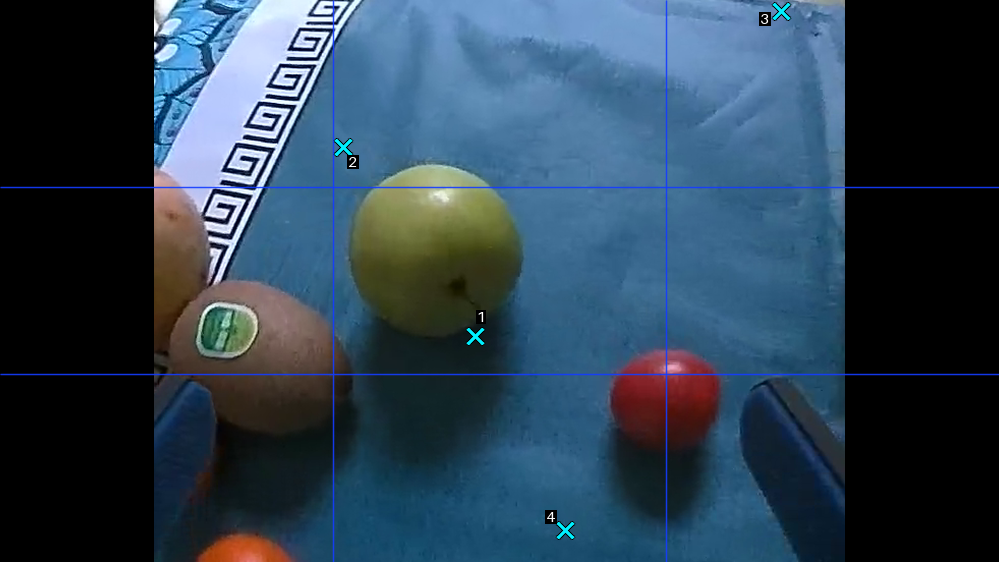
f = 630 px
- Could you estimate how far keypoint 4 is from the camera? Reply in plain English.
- Seen from the camera, keypoint 4 lies at a depth of 184 millimeters.
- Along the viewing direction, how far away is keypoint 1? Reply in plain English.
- Relative to the camera, keypoint 1 sits at a depth of 215 millimeters.
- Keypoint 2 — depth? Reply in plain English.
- In camera coordinates, keypoint 2 has a depth of 256 millimeters.
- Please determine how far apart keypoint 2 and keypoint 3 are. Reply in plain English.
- Going straight from keypoint 2 to keypoint 3 covers 218 millimeters.
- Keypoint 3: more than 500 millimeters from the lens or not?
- no
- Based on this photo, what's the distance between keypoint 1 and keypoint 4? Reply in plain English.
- Keypoint 1 and keypoint 4 sit about 73 millimeters from each other.
